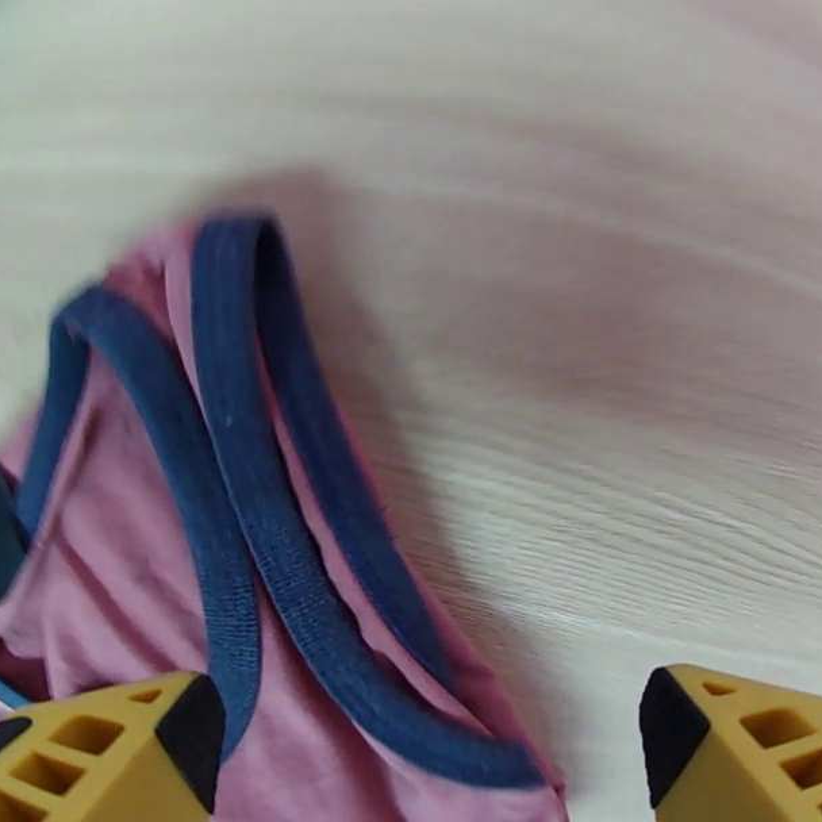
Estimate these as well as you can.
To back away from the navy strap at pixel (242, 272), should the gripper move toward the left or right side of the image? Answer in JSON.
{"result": "right"}
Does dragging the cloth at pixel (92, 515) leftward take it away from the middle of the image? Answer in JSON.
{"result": "yes"}
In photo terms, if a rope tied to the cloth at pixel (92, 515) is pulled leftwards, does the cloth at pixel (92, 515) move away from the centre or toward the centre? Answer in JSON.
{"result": "away from the centre"}
